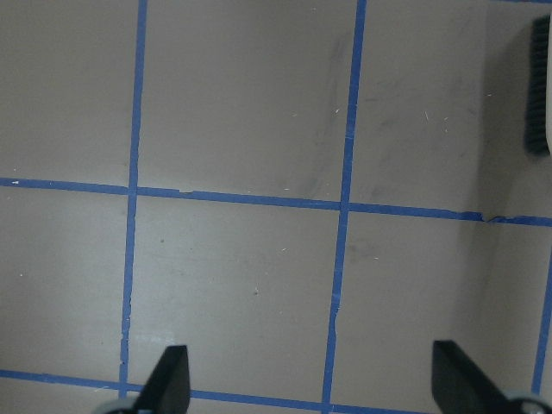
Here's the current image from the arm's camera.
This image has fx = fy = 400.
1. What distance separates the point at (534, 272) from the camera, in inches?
About 17.6 inches.
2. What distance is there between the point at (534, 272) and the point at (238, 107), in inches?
About 15.0 inches.
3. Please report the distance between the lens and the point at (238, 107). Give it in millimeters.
About 449 millimeters.
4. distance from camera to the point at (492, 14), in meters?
About 0.426 meters.
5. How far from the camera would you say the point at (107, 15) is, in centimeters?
About 44.7 centimeters.
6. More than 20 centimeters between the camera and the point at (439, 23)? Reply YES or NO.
YES.
